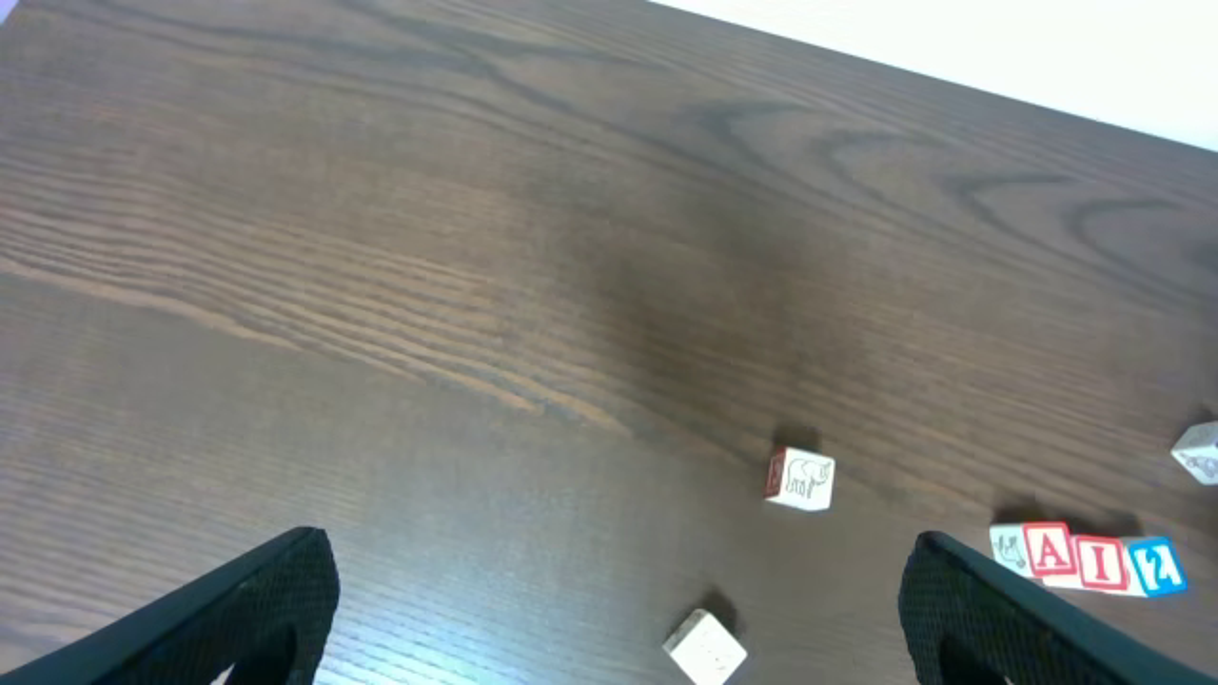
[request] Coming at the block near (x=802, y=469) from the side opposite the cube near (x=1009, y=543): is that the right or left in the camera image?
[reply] left
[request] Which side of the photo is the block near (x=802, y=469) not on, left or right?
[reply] left
